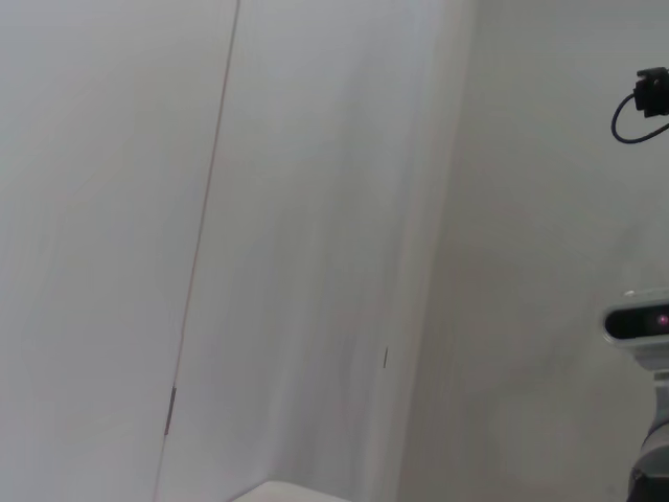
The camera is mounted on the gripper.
(1) Distance, point 458,479 to point 349,287, in mm? Return JSON.
Solution: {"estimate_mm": 815}
(2) If you measured from the camera, would point 386,47 or point 620,212 be closer? Return JSON.
Solution: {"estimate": "point 386,47"}
(3) Compare the depth of point 458,479 and point 238,179. Which is farther? Return JSON.
Solution: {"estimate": "point 458,479"}
(4) Between point 238,179 and point 454,334, how far is it, in mm? Return JSON.
Solution: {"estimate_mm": 1095}
(5) What depth does the camera see point 349,287 at, in mm? Return JSON.
Solution: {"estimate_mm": 969}
(6) How far off is point 354,278 from whoever took this picture, in mm? Return JSON.
Solution: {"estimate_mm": 991}
(7) I'd like to know the distance between point 620,212 and point 354,278. (in mm) Return JSON.
Solution: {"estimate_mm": 847}
